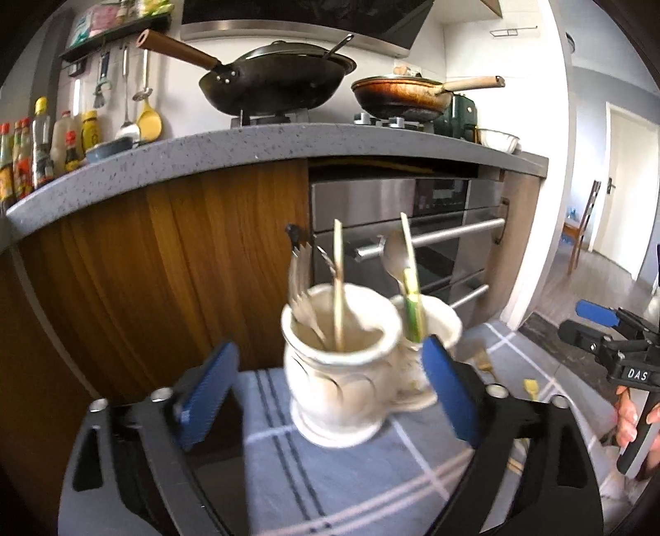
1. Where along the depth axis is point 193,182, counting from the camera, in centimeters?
25.4 cm
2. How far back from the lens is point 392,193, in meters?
0.402 m
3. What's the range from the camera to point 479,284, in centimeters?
72.4 cm
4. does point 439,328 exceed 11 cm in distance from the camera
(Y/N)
Y
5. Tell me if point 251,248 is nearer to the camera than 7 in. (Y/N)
N
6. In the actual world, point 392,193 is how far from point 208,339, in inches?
14.9 in
